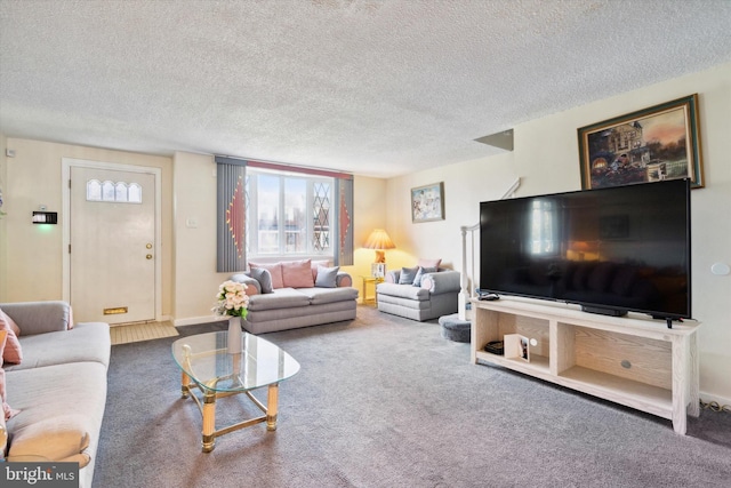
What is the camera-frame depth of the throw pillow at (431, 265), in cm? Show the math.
Edge pixels: (417, 265), (440, 264)
Physical size across the view ≈ 35.7 cm
Size in the image = sqrt((440 - 417)^2 + (265 - 264)^2) = 23 px
Focal length ≈ 340 px
Distance = focal length * physical size / size in the image = 340 * 35.7 / 23 = 527.7 cm
